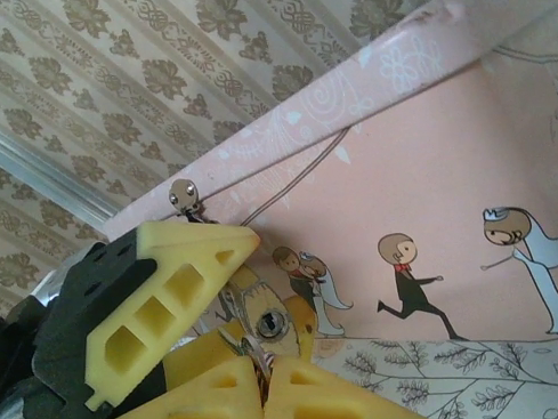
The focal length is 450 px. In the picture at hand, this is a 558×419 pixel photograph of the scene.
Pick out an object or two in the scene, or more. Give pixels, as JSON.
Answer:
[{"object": "small silver key", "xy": [256, 354]}]

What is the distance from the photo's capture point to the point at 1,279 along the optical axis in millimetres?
733

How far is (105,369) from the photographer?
0.360 feet

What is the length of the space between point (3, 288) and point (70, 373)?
75.7cm

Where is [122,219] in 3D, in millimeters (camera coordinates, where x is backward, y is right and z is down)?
(-232, -83, 5)

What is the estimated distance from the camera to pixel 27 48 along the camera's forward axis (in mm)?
661

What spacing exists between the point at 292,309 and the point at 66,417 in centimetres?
7.3

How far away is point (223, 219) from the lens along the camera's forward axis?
176 millimetres

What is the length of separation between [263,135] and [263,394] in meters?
0.083

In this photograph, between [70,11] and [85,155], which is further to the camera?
[85,155]

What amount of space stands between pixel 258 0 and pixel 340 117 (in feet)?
1.612

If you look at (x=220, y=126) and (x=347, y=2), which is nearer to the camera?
(x=347, y=2)

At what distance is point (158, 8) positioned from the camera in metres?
0.578

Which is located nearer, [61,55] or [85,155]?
[61,55]

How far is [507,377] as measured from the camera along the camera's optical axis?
197mm

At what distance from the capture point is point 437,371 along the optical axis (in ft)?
0.733

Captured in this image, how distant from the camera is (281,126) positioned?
0.131m

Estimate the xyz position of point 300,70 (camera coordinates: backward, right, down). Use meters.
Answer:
(-0.602, 0.029, -0.187)
